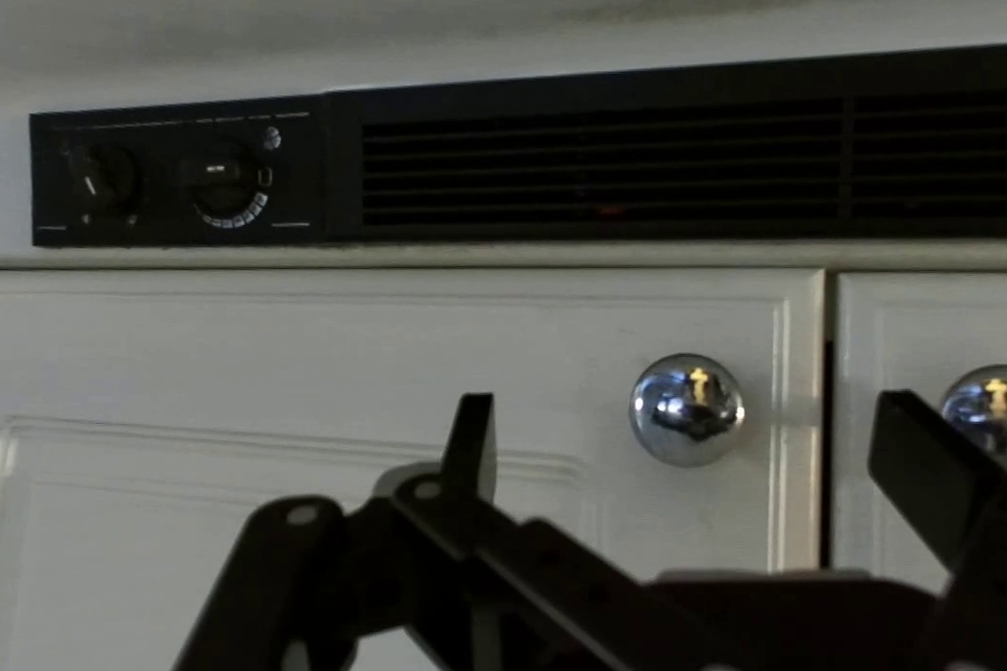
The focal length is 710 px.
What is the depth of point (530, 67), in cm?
22.1
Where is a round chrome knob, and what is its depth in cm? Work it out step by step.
Position in the image: (685, 410)
Endpoints: (633, 428), (740, 392)
Apparent size = sqrt((740 - 633)**2 + (428 - 392)**2) = 113 px
Real size ~ 3.1 cm
Depth = focal length * real size / apparent size = 710 * 3.1 / 113 = 19.5 cm
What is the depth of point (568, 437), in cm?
22.3
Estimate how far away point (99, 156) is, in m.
0.261
